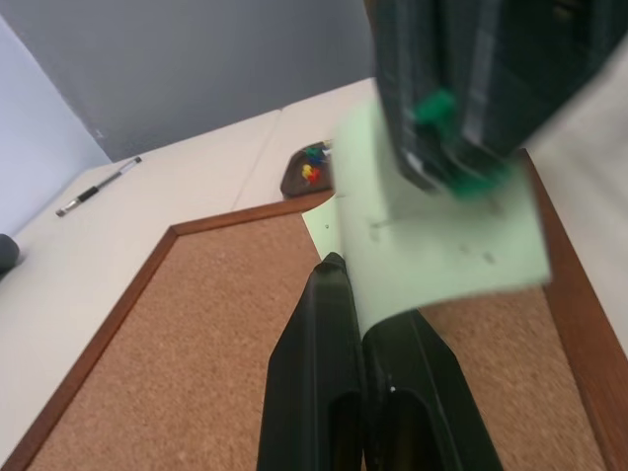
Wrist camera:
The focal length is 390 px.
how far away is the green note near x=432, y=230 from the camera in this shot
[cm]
Estimated at 6.6 cm.
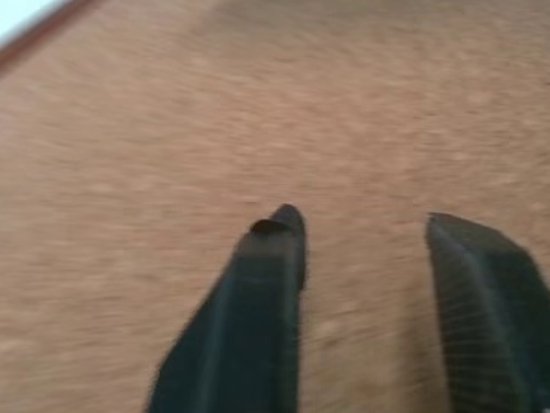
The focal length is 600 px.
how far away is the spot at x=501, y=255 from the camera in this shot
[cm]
Estimated at 8.2 cm.
